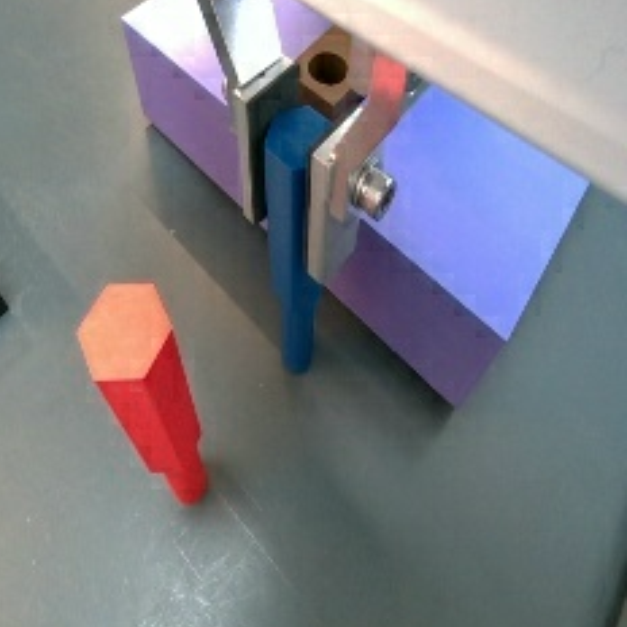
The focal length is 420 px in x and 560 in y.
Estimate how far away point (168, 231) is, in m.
0.242
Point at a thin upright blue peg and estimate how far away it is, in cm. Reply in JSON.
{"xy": [295, 255], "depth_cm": 15.2}
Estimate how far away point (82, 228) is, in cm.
24.2
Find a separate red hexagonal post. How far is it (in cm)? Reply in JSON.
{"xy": [147, 385], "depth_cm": 9.8}
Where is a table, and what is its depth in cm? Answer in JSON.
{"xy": [425, 539], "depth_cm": 17.6}
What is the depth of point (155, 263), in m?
0.232
